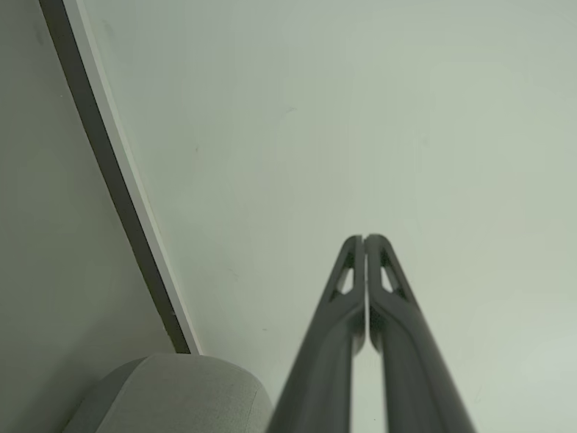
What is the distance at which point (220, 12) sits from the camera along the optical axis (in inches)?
22.65

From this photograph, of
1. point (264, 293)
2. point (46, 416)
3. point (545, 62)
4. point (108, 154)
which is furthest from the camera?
point (264, 293)

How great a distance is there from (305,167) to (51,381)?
55.8cm

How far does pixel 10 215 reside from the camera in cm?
58.8

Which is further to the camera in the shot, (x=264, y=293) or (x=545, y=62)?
(x=264, y=293)

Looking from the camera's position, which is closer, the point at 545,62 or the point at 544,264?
the point at 545,62

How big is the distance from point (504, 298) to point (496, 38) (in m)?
0.55

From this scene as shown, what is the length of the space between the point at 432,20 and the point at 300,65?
21.7cm

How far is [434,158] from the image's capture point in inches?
24.41

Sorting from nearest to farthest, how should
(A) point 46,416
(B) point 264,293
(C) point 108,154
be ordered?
(A) point 46,416 < (C) point 108,154 < (B) point 264,293

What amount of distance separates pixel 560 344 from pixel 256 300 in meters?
0.76

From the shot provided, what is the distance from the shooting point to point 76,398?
703mm

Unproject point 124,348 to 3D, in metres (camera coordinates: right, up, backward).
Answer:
(-0.345, -0.282, -0.834)

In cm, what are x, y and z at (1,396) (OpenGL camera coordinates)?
(-40.6, -25.7, -56.9)

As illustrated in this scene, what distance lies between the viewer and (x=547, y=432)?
0.96 metres

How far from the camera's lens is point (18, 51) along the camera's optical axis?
23.34 inches

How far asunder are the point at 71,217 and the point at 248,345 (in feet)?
1.69

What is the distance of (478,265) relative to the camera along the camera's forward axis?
715 millimetres

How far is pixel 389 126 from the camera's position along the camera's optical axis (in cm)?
60.8

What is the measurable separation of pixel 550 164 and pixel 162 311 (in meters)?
0.93

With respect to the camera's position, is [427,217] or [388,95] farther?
[427,217]

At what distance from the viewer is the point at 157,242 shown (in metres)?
0.83

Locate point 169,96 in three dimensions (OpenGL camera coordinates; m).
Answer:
(-0.201, 0.208, -0.663)
